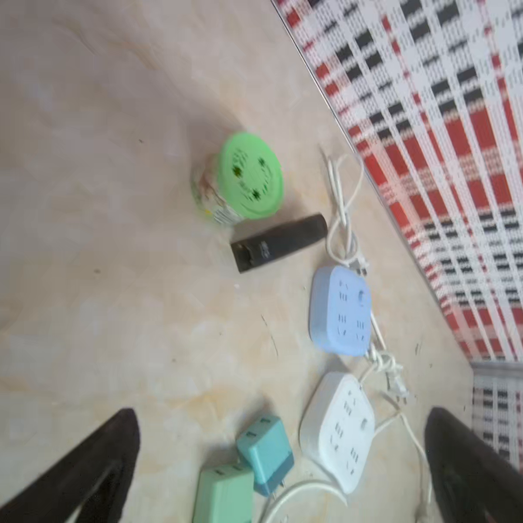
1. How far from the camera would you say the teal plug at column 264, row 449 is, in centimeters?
about 25.2 centimeters
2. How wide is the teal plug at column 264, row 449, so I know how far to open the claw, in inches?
about 1.7 inches
